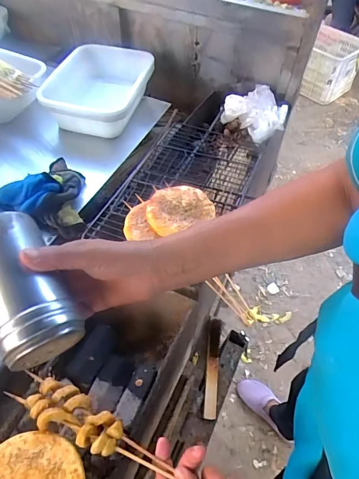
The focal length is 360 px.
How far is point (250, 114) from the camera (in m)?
0.81
